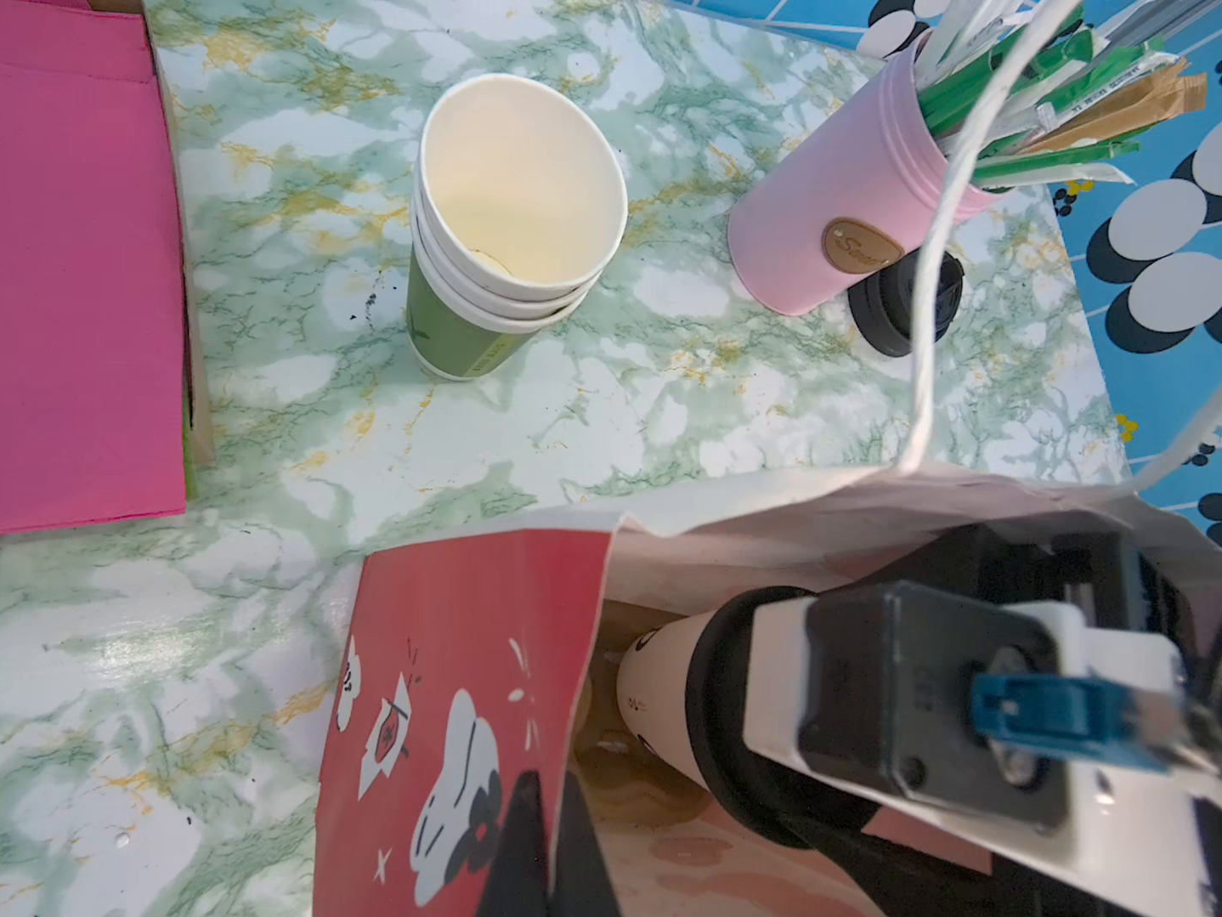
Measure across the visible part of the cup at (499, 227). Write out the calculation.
Actual size ≈ 8.8 cm
Edge pixels: (412, 223), (621, 233)
Apparent size = sqrt((621 - 412)^2 + (233 - 223)^2) = 209 px
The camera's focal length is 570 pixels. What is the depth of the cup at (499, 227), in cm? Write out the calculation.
Depth = focal length * actual size / apparent size = 570 * 8.8 / 209 = 24.0 cm
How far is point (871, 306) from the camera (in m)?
0.49
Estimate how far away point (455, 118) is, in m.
0.23
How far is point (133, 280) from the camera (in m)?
0.26
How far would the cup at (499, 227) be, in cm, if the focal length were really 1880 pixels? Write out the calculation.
Depth = focal length * actual size / apparent size = 1880 * 8.8 / 209 = 79.2 cm
